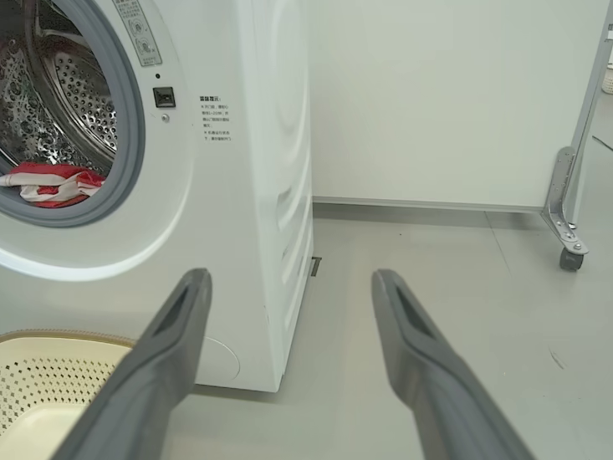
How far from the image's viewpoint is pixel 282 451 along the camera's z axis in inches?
22.51

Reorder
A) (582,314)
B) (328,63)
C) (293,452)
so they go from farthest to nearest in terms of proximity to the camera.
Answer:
1. (328,63)
2. (582,314)
3. (293,452)

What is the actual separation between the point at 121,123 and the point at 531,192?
99.4cm

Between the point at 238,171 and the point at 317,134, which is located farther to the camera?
the point at 317,134

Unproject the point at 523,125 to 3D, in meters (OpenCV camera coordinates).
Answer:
(0.499, -0.241, 1.025)

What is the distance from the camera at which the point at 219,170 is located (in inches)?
18.24

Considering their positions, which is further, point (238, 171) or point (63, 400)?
point (63, 400)

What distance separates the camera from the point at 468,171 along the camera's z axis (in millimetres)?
1083

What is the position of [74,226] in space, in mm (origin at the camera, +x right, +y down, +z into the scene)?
(-327, -7, 548)

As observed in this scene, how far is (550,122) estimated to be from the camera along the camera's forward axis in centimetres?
101.3

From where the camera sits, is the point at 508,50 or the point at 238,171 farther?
the point at 508,50

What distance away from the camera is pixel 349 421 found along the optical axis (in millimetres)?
620

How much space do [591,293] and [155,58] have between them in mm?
949

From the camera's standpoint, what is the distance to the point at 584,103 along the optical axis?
98.8cm

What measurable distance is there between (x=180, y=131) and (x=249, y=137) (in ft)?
0.283

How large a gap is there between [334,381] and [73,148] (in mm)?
559

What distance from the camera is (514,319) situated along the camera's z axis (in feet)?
2.732

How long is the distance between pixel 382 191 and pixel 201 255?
714mm

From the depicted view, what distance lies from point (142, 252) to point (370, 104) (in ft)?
2.314

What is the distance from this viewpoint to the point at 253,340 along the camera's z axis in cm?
58.2

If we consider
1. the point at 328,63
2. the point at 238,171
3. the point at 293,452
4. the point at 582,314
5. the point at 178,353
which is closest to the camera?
the point at 178,353

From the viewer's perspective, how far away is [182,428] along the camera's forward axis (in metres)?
0.604

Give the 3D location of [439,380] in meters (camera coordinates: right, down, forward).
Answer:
(0.025, 0.029, 0.079)
